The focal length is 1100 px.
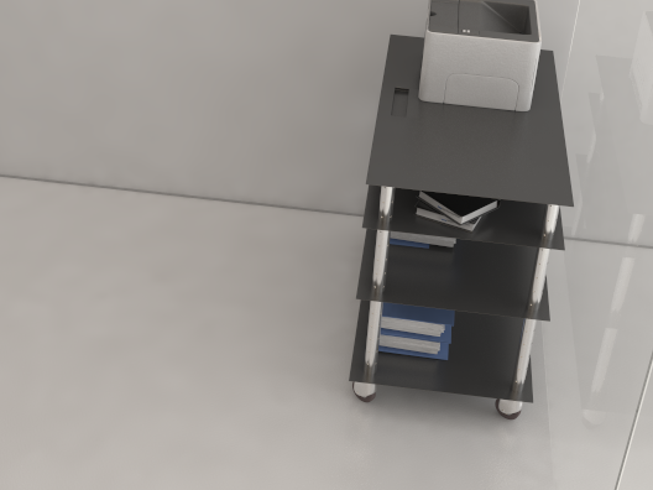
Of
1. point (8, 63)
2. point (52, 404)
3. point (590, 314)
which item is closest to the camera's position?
point (590, 314)

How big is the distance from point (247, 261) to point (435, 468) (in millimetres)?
1161

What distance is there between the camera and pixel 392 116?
330 cm

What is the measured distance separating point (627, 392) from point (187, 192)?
2402 millimetres

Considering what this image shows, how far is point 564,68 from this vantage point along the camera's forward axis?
3.91m

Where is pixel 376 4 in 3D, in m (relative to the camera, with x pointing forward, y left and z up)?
(3.85, -0.18, 0.86)

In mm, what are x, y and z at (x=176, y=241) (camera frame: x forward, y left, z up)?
(4176, 569, 14)

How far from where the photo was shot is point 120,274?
3996 mm

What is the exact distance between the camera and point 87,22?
403cm

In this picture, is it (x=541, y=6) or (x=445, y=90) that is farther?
(x=541, y=6)

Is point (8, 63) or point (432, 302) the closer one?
point (432, 302)

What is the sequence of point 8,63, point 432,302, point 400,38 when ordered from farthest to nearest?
1. point 8,63
2. point 400,38
3. point 432,302

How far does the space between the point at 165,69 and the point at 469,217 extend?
1563 mm

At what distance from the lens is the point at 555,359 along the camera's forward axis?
3487 mm

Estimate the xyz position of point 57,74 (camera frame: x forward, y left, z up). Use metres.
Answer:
(4.18, 1.03, 0.65)

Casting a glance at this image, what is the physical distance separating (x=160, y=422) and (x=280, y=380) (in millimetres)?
414

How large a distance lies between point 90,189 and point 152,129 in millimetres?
390

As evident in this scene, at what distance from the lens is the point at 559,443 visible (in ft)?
10.7

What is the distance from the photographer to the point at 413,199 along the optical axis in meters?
3.20

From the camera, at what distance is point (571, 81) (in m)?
3.73

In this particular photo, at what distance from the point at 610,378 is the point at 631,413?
0.26m

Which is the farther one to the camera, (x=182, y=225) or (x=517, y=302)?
(x=182, y=225)

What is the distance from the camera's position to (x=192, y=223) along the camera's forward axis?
4.28m
